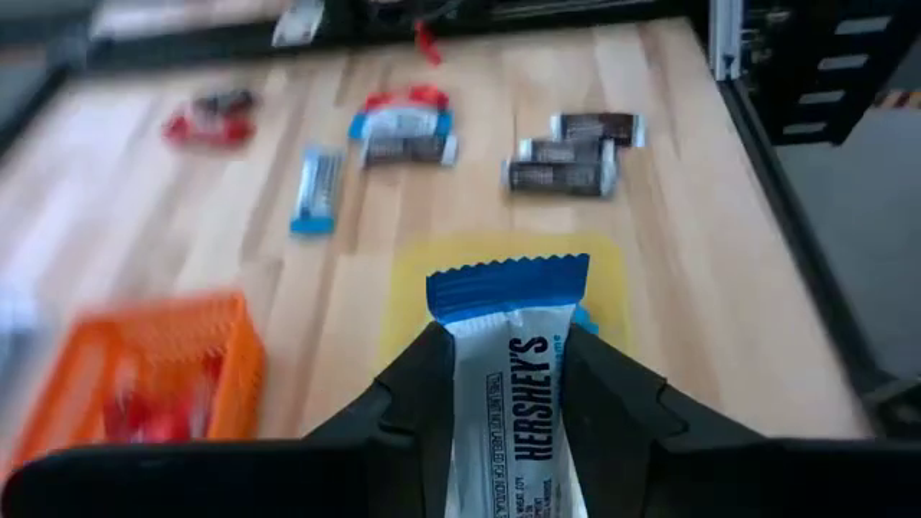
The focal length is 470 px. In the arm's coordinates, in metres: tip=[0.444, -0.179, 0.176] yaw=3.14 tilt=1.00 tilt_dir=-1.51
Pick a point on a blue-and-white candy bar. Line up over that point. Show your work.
Blue-and-white candy bar: pixel (507, 346)
Where the gripper would land: (507, 344)
Gap right in the picture ≈ -0.001 m
Gap up in the picture ≈ -0.006 m
Picture right, in the arm's axes = (cos(yaw), sin(yaw)) = (cos(3.14), sin(3.14)) = (-1.000, 0.002)
Picture up, in the arm's axes = (-sin(yaw), cos(yaw)) = (-0.002, -1.000)
Move = gap right · picture right + gap up · picture up = -0.001 · (-1.000, 0.002) + (-0.006) · (-0.002, -1.000) = (0.001, 0.006) m
Goal = tip + move = (0.444, -0.179) + (0.001, 0.006) = (0.445, -0.173) m
Distance to move = √(0.001² + 0.006²) = 0.006 m
Lined up to begin with (within 0.02 m)? 0.006 < 0.02, so yes
